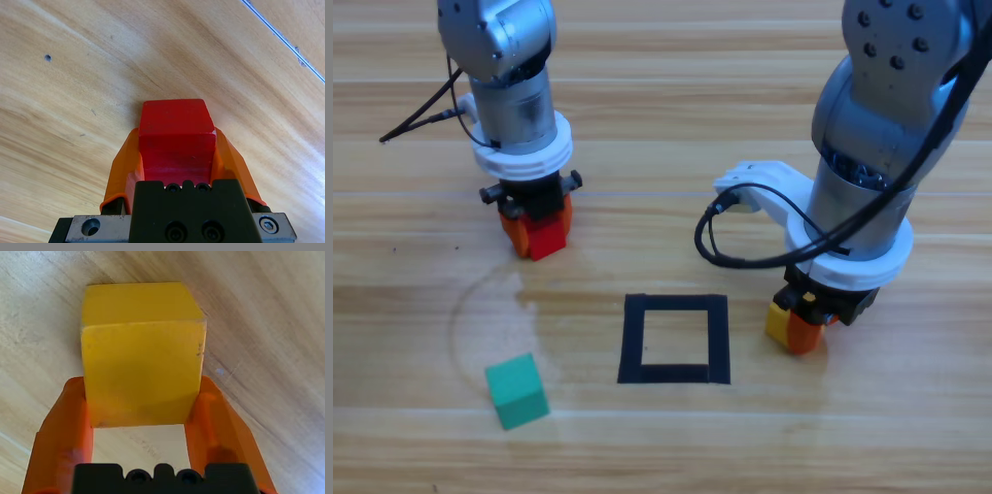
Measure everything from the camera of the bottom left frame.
Input: What distance separates the yellow cube located at 143,357 from the camera in cm?
Output: 11.3 centimetres
Input: How far is pixel 236,358 from me, looking through this camera in cm?
Output: 16.2 centimetres
Input: Work out how far pixel 50,436 is from pixel 184,418. [cm]
Output: 5.1 centimetres
Input: If you stretched a string from pixel 22,372 straight to the yellow cube located at 143,357, how long would it be in cm?
Output: 6.8 centimetres
